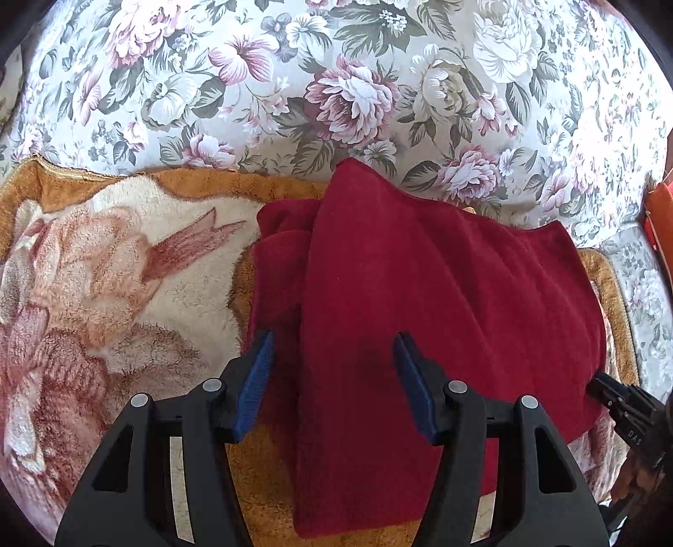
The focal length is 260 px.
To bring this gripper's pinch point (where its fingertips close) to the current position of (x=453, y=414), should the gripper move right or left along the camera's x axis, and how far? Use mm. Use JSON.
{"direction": "right", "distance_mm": 38}

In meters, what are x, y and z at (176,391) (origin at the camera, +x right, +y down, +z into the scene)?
(-0.095, 0.069, 0.125)

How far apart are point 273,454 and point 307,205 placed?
0.159 metres

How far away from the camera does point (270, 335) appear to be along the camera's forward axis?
0.367 feet

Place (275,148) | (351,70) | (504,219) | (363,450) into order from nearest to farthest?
(363,450)
(351,70)
(275,148)
(504,219)

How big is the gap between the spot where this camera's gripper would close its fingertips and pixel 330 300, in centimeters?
2.4

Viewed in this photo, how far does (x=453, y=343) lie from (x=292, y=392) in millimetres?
95

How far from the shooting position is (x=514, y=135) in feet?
0.686

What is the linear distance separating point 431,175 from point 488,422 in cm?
24.7

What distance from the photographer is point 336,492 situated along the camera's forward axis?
8.8 cm

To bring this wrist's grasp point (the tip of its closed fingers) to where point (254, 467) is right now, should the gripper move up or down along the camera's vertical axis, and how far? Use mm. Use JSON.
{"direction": "down", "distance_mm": 74}

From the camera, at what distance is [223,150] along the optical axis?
21.9cm

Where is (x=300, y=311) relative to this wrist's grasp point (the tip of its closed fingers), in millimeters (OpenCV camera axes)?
(-17, -17, 1)

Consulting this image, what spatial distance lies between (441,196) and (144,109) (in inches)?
13.24

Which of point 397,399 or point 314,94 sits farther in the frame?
point 314,94

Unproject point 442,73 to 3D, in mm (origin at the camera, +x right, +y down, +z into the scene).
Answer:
(104, -196, 175)

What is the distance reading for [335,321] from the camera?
0.408 ft

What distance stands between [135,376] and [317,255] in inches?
5.50

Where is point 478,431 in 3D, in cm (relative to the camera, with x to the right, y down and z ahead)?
(4.0, 4.3, 5.5)

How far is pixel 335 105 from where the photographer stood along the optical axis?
0.640 feet

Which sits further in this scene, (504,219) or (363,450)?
(504,219)

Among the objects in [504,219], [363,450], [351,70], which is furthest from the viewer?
[504,219]

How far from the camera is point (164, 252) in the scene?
171 mm

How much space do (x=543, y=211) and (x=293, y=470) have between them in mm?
409

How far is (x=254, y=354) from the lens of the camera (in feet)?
0.320

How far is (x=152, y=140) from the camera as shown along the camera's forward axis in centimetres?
19.5

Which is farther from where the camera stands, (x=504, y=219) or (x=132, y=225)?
(x=504, y=219)
